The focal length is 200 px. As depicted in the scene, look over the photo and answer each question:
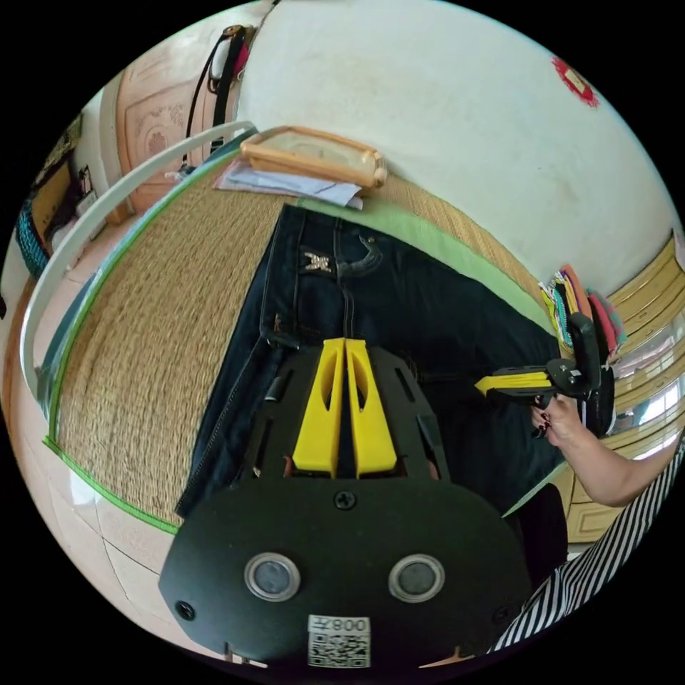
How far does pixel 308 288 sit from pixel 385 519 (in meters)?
0.255

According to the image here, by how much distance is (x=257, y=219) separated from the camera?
29.8cm

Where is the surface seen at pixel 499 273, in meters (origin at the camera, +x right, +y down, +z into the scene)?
(0.563, -0.273, 0.573)

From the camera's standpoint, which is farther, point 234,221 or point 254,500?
point 234,221

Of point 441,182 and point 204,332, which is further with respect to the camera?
point 441,182

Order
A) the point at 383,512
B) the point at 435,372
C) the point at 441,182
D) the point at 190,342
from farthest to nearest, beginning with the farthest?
the point at 441,182
the point at 435,372
the point at 190,342
the point at 383,512

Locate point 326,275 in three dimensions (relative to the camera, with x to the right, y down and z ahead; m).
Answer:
(-0.027, -0.105, 0.275)

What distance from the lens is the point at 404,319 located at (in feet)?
0.997

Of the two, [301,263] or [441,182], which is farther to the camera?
[441,182]

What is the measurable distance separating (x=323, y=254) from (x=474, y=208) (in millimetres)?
811

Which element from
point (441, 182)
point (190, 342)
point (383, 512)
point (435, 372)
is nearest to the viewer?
point (383, 512)

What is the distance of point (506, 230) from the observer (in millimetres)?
657

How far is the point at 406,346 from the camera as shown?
0.282 m

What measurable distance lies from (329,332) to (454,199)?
2.768 ft

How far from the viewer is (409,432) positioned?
0.232 ft

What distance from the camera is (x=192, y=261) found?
0.230 metres

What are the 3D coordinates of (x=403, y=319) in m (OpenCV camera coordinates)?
(0.090, -0.046, 0.303)

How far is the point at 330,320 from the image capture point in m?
0.252

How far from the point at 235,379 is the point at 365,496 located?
196mm

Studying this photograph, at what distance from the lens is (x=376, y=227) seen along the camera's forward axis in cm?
39.1

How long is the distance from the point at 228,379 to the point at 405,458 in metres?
0.200

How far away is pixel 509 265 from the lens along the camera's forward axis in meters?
0.660

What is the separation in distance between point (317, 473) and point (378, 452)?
0.074 feet
